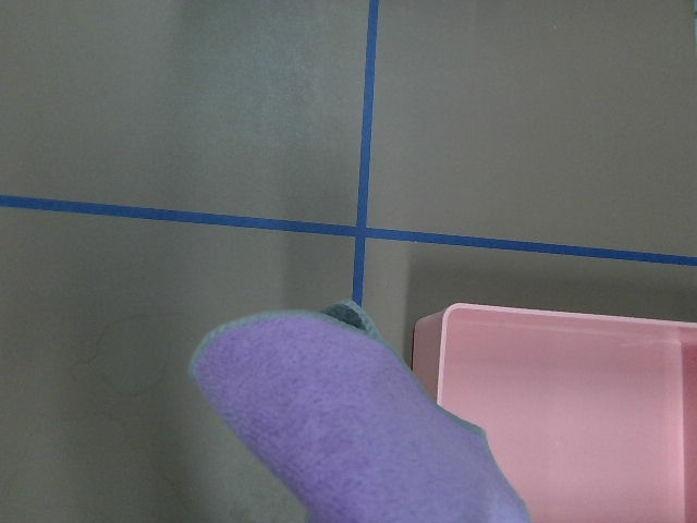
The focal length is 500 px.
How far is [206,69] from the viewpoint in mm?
491

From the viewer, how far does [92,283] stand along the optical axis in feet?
1.468

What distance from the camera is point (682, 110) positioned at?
1.930ft

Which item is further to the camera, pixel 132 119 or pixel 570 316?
pixel 132 119

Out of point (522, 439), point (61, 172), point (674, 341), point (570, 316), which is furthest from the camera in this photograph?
point (674, 341)

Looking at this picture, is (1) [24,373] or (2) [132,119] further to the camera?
(2) [132,119]

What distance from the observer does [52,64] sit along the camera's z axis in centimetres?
46.5

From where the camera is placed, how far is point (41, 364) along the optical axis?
43.2 cm

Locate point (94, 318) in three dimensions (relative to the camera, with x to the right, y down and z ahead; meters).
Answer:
(-0.226, 0.052, 0.444)

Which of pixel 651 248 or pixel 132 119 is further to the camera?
pixel 651 248

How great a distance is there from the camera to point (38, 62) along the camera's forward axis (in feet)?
1.520

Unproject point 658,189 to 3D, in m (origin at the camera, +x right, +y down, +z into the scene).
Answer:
(0.349, -0.080, 0.568)

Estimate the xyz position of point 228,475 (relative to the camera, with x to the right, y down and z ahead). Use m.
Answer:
(-0.108, 0.192, 0.448)

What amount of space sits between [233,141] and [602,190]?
1.310ft

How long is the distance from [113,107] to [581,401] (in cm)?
54.2

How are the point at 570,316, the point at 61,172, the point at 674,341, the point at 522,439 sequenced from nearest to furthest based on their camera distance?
the point at 570,316 → the point at 61,172 → the point at 522,439 → the point at 674,341

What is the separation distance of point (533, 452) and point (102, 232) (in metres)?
0.460

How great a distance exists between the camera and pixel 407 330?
0.495m

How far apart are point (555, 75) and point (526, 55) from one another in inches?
1.60

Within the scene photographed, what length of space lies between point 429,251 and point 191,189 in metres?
0.240

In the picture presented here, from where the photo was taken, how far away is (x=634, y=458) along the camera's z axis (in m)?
0.519

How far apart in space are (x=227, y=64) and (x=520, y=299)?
378 millimetres

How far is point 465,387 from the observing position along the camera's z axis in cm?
49.4
